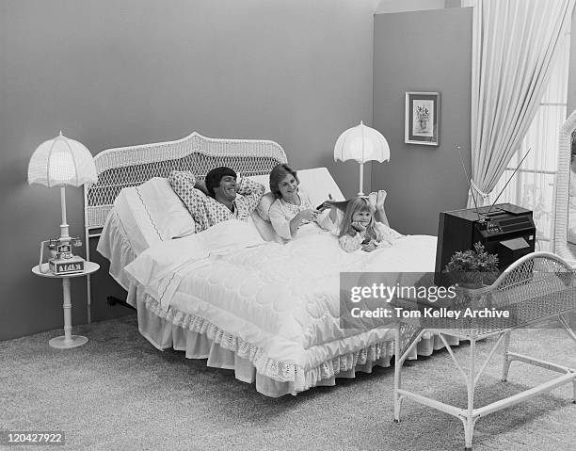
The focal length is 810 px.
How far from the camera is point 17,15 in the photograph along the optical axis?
16.2ft

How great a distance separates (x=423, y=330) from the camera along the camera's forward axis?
12.6ft

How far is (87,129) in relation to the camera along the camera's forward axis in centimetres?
534

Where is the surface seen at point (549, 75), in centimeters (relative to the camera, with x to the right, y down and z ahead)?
(183, -105, 568)

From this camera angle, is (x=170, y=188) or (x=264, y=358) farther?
(x=170, y=188)

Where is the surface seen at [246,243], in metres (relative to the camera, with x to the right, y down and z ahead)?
(-0.26, 0.11, 5.02)

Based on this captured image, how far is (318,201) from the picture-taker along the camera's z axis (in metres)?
5.99

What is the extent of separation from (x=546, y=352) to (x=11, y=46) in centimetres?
376

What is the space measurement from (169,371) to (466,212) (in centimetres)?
195

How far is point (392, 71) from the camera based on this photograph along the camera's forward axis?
22.1 ft

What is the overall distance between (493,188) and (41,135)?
334 cm

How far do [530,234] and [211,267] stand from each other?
181cm

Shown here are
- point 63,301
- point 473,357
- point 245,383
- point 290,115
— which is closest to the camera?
point 473,357

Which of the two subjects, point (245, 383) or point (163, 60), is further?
point (163, 60)

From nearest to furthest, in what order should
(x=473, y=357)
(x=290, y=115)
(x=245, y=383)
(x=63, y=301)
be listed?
1. (x=473, y=357)
2. (x=245, y=383)
3. (x=63, y=301)
4. (x=290, y=115)

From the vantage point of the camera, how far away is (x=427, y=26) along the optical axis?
6.42 meters

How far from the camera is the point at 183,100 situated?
18.9 ft

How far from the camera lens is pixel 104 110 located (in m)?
5.39

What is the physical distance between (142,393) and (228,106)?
8.19 feet

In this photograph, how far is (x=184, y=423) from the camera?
3.89 meters

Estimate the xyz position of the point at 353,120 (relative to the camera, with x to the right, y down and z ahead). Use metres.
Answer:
(0.55, -0.88, 6.81)

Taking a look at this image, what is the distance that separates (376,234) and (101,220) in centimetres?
184

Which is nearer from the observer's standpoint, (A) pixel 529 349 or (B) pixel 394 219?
(A) pixel 529 349
